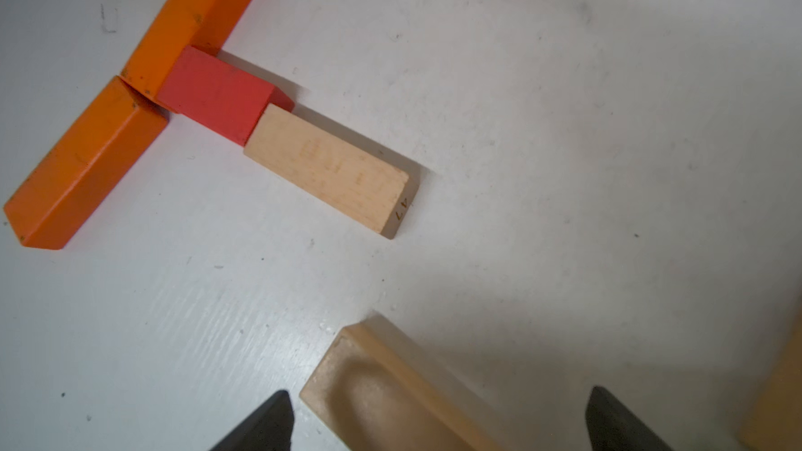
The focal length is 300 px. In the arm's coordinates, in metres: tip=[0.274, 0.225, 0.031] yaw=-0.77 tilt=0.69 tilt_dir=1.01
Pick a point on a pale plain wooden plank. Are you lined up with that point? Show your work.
Pale plain wooden plank: pixel (405, 421)
Going straight down, the gripper lands at: (437, 400)
Error right in the image ≈ -0.011 m
Error up in the image ≈ -0.007 m
Image right, in the arm's axes = (cos(yaw), sin(yaw)) = (cos(-0.77), sin(-0.77)) = (0.718, -0.696)
Image up, in the arm's axes = (-sin(yaw), cos(yaw)) = (0.696, 0.718)
Move = error right × image right + error up × image up = -0.011 × (0.718, -0.696) + (-0.007) × (0.696, 0.718) = (-0.013, 0.003) m
Goal = tip + move = (0.274, 0.225) + (-0.013, 0.003) = (0.261, 0.228) m
Length of the move = √((-0.013)² + 0.003²) = 0.013 m
Lined up (within 0.02 m)? 0.013 < 0.02, so yes
